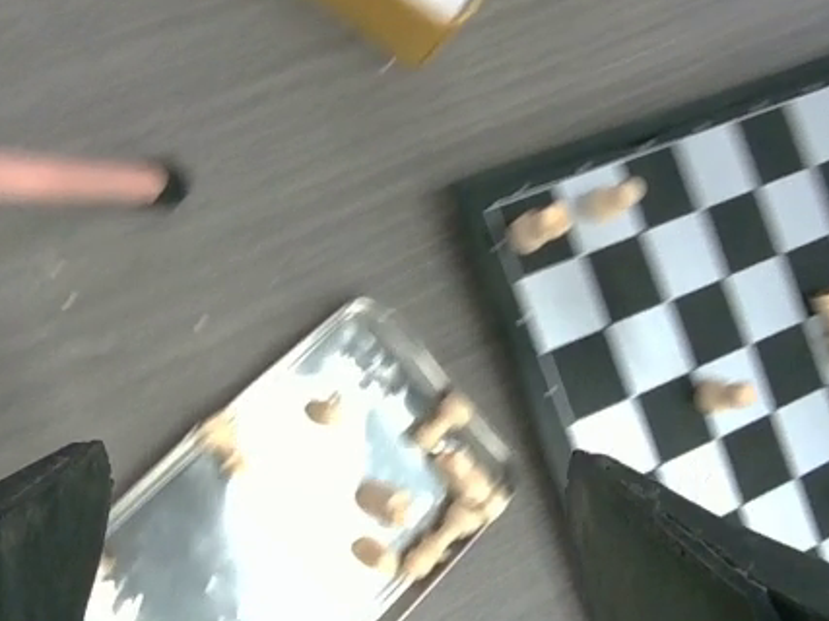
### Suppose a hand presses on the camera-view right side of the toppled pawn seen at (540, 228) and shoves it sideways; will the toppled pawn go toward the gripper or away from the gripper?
Toward the gripper

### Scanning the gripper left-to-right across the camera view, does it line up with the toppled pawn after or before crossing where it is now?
After

